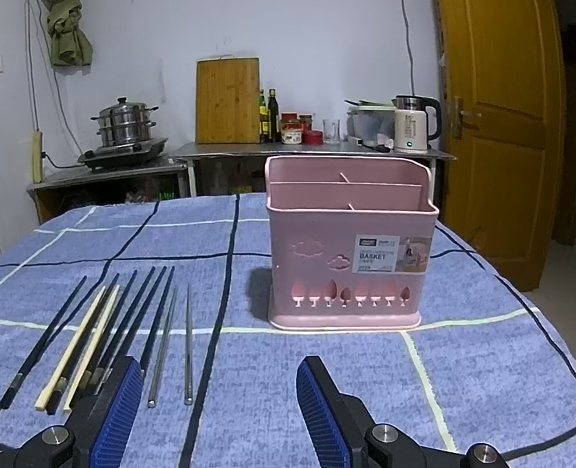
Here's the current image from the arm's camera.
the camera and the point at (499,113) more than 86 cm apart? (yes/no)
Yes
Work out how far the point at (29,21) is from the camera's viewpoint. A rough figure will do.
About 113 cm
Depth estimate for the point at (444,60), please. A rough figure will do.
About 139 cm
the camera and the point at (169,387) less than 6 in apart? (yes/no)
No
